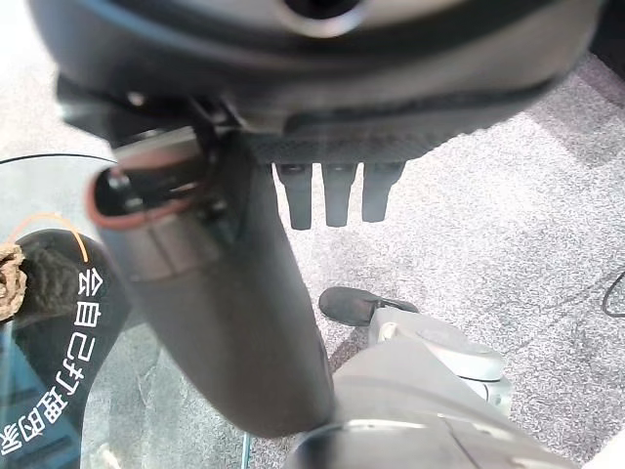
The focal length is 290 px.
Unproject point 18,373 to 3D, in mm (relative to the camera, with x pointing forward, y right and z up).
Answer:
(307, -311, -135)

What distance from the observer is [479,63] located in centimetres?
4.8

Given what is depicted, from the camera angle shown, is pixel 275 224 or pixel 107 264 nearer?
pixel 275 224

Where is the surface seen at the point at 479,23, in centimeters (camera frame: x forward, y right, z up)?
(4.2, 2.4, 3.2)

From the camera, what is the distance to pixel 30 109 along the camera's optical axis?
0.812m

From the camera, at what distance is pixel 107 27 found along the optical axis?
42 mm

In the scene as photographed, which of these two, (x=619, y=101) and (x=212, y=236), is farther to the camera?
(x=619, y=101)

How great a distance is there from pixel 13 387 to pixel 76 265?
0.473ft

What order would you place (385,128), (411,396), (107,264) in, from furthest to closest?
(107,264), (411,396), (385,128)

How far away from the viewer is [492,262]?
0.553 metres

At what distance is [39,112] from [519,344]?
1.280m

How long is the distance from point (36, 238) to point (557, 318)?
786 millimetres

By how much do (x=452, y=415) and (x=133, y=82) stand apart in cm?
15.2

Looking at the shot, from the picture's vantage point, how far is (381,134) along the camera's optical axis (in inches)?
2.50

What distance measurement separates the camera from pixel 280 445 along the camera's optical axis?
0.560 meters

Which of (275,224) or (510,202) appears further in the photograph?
(510,202)

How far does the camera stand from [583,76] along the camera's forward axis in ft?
1.856

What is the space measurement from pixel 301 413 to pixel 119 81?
10.5 centimetres

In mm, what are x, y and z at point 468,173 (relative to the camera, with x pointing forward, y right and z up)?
(573, 301, 140)

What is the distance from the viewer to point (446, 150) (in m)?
0.584

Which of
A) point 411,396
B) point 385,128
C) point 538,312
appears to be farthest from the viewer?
point 538,312

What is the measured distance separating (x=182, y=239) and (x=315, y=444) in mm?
95

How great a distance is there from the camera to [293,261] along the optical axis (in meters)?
0.084
